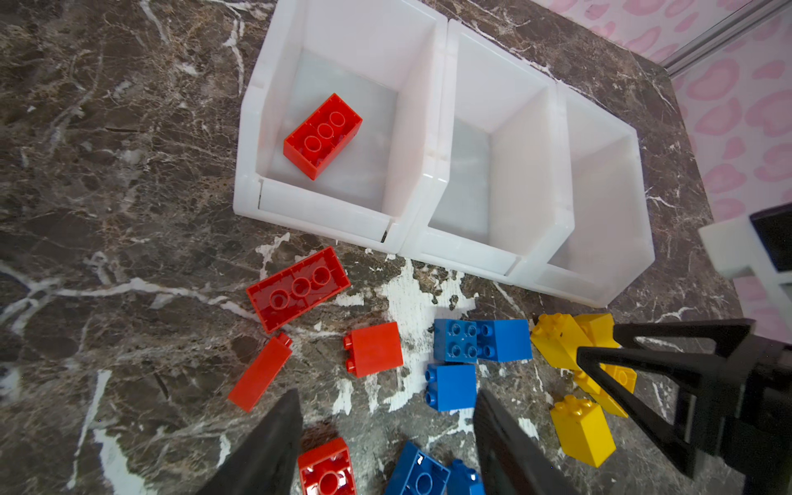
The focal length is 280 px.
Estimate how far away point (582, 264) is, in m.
0.317
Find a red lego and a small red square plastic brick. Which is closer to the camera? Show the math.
Red lego: at (372, 344), depth ≈ 21.2 cm
Small red square plastic brick: at (326, 133), depth ≈ 23.4 cm
Compare the depths: 21.2 < 23.4
Answer: red lego
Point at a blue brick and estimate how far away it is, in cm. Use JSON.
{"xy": [419, 477], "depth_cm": 19.8}
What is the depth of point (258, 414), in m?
0.189
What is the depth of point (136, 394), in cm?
16.8
